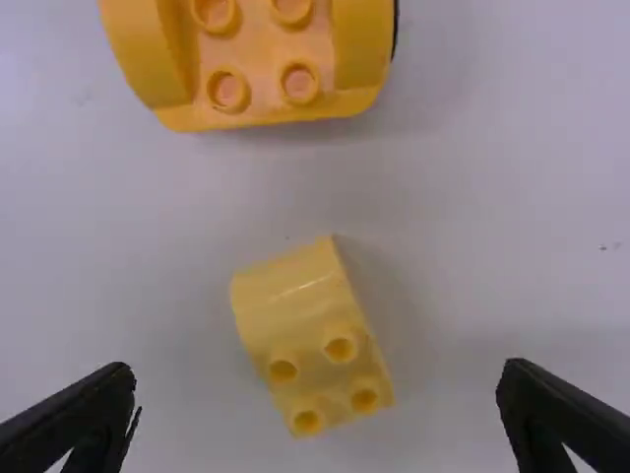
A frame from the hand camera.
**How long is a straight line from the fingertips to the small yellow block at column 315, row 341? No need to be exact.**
1 cm

